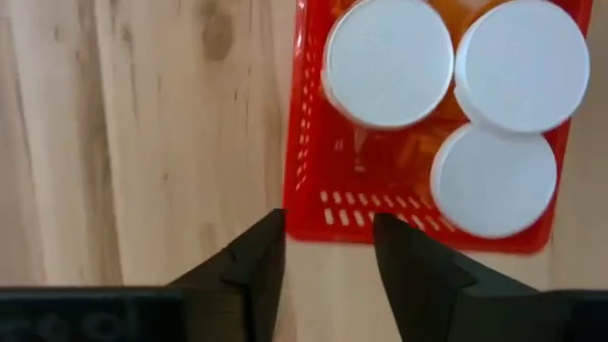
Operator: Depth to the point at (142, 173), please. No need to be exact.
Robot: About 7 inches.
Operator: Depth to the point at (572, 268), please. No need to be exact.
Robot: About 8 inches.
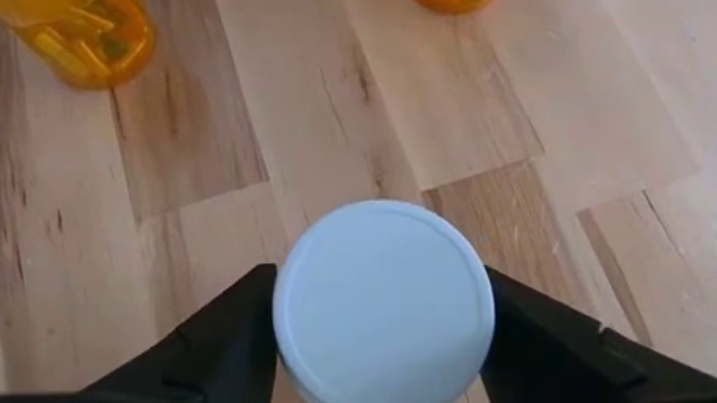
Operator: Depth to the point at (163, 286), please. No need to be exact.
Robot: About 6 inches.
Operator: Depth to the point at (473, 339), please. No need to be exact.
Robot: About 3 inches.
